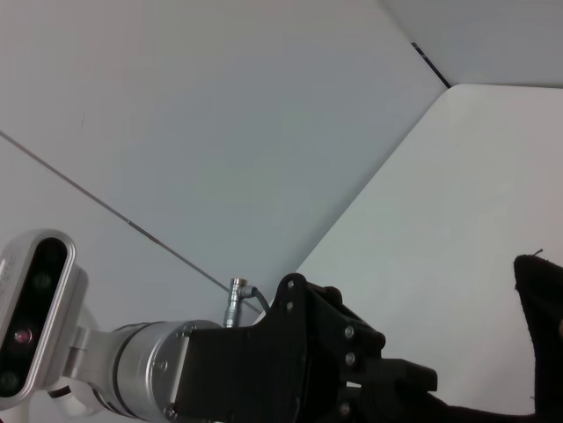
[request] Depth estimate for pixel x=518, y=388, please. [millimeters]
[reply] About 386 millimeters.
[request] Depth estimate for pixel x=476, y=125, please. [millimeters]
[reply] About 616 millimeters.
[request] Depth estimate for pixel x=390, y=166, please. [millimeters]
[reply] About 701 millimeters.
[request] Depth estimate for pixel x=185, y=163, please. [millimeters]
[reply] About 634 millimeters.
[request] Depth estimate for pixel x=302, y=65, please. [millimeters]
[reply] About 648 millimeters.
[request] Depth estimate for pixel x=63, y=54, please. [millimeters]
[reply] About 554 millimeters.
